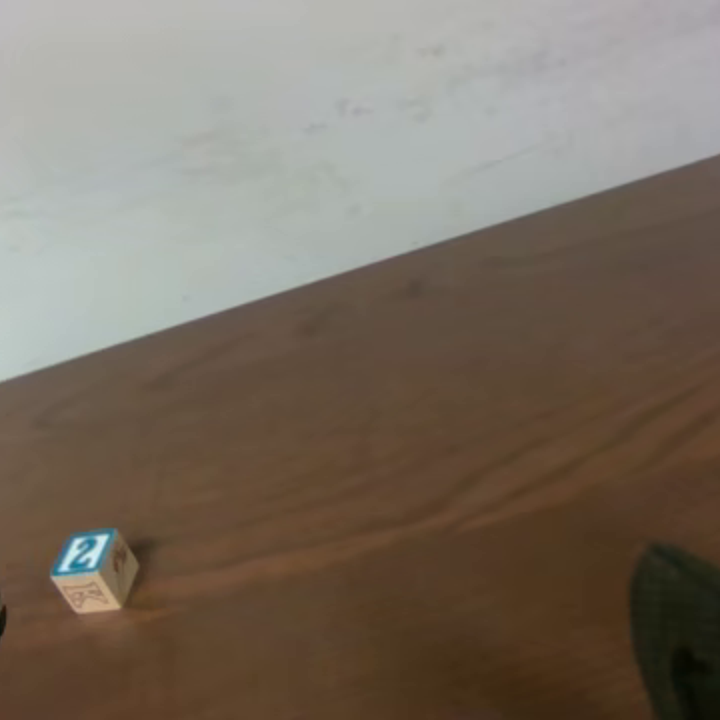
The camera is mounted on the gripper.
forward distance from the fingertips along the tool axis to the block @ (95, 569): 18.0 centimetres
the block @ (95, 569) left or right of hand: Left
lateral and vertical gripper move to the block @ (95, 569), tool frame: Left by 10.7 centimetres, then down by 16.2 centimetres
